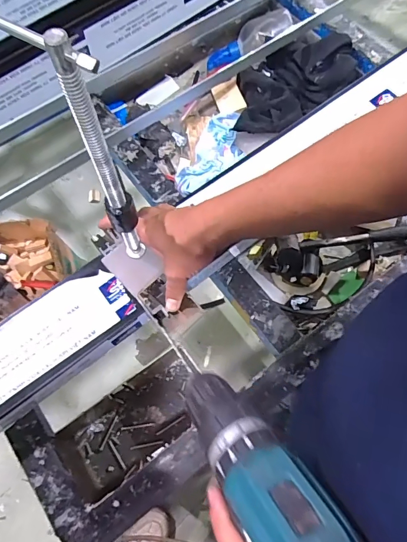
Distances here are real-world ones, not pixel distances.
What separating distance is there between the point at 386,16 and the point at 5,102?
6.812 ft

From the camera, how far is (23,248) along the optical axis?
133.6cm

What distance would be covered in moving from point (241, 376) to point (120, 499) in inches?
35.38

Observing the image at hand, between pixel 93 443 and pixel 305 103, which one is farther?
pixel 305 103

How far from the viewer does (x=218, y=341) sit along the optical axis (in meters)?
1.376

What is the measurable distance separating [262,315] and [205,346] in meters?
0.821

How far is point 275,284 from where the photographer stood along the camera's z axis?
662 mm

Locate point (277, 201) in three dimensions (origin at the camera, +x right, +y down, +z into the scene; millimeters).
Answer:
(65, -61, 350)

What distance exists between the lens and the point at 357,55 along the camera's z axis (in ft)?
2.457

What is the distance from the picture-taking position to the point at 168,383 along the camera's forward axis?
0.633m

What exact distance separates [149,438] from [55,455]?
0.149 metres

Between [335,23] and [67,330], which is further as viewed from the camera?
[335,23]

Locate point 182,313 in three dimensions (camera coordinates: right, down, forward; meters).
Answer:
(-0.024, 0.050, 0.475)

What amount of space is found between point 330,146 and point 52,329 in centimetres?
38.1

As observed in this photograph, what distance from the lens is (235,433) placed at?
287mm

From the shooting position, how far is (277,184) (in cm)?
35.0

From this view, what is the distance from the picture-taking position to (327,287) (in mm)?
664

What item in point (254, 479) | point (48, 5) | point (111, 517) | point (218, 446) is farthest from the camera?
point (48, 5)

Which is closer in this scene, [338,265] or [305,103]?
[338,265]

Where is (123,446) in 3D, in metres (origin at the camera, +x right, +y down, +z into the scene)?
(-0.118, 0.258, 0.603)

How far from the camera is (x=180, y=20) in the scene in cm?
74.1

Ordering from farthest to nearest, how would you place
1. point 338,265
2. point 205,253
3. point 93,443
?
point 338,265 > point 93,443 > point 205,253

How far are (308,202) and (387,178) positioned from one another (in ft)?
0.208
